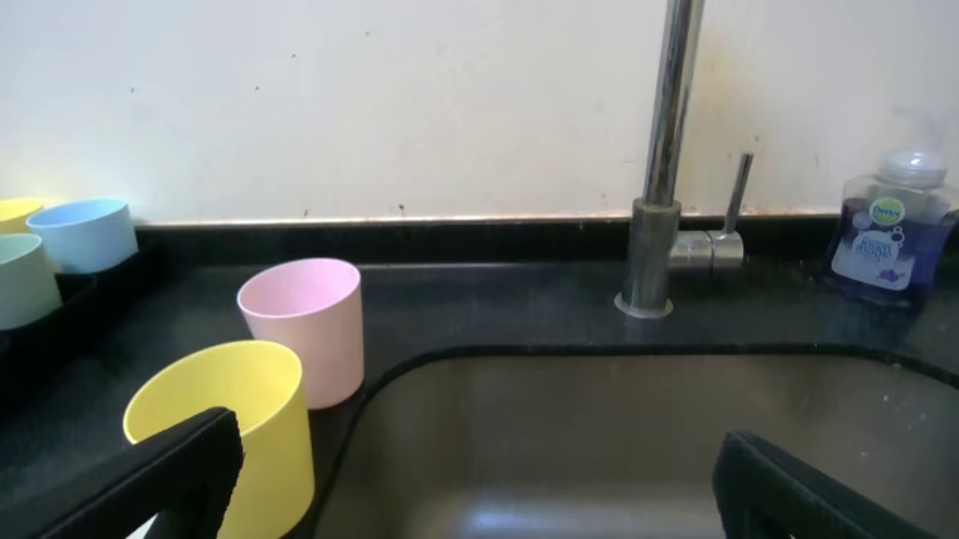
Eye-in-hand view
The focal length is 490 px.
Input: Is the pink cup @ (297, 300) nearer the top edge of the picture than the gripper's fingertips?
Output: Yes.
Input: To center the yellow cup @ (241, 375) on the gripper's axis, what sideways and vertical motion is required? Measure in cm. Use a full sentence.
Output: It's 13.1 centimetres to the left and 9.9 centimetres down in the gripper's frame.
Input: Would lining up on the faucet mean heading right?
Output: Yes
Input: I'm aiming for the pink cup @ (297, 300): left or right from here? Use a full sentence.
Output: The side of the gripper that the pink cup @ (297, 300) is on is the left.
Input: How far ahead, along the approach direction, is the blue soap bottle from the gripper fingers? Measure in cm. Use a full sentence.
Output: The blue soap bottle lies ahead of the gripper tips, along the gripper axis, by 29.2 centimetres.
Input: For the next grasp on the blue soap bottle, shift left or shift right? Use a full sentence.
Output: Relative to the end effector, the blue soap bottle falls on the right.
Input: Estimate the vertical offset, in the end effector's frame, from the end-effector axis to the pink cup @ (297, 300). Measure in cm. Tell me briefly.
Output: Go 10.0 centimetres down.
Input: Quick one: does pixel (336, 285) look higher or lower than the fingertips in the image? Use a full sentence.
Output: In the image, pixel (336, 285) appears higher than the fingertips.
